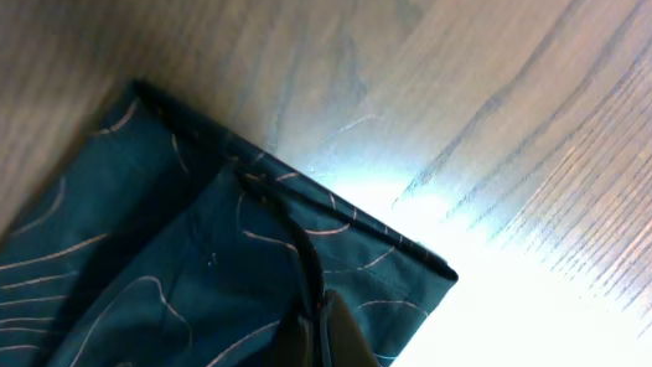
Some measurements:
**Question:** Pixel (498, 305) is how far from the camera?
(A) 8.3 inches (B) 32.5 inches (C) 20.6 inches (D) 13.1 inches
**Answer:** (A)

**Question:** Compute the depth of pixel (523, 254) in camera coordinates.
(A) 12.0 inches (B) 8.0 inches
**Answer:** (B)

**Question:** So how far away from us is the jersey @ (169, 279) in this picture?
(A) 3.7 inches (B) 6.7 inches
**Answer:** (B)

